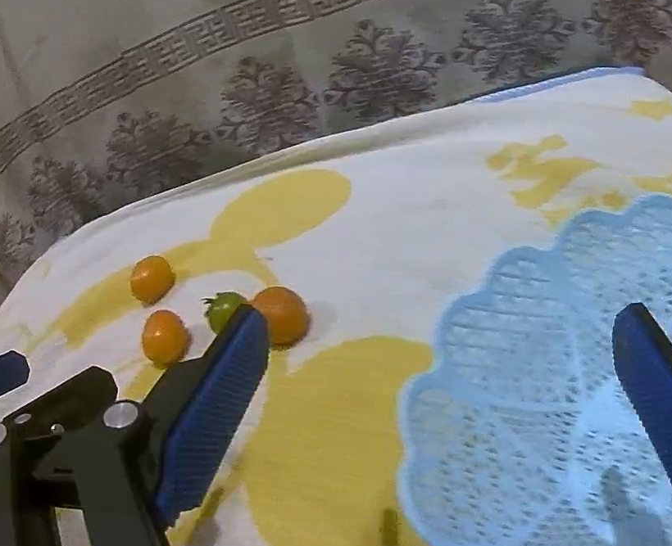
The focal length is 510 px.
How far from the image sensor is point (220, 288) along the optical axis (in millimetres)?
412

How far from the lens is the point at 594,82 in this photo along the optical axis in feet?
1.37

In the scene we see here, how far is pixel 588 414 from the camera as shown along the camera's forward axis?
0.645ft

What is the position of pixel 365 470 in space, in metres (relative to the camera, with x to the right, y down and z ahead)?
(0.011, 0.099, 0.238)

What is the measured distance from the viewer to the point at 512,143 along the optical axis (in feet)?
1.25

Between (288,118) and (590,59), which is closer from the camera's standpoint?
(590,59)

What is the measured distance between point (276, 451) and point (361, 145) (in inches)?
13.23

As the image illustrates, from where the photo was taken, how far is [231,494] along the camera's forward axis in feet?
0.84

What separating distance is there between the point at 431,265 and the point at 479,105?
0.20 m

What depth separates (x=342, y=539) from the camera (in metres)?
0.21

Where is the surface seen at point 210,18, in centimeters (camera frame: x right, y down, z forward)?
(-16.1, -28.9, 53.0)

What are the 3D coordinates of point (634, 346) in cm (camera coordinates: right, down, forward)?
(6.5, 1.9, 9.9)

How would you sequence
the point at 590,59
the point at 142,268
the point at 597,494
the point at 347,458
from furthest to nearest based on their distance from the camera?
the point at 590,59
the point at 142,268
the point at 347,458
the point at 597,494

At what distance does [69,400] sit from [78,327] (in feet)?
1.00

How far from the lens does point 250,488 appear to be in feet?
0.84

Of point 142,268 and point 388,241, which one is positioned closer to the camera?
point 388,241

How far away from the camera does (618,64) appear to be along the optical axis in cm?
49.8

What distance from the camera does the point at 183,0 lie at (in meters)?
0.51

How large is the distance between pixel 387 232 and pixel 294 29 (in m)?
0.30

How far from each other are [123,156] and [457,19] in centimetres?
48.6

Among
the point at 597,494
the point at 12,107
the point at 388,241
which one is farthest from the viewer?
the point at 12,107

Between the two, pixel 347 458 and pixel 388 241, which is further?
pixel 388 241

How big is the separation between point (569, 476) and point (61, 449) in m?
0.18
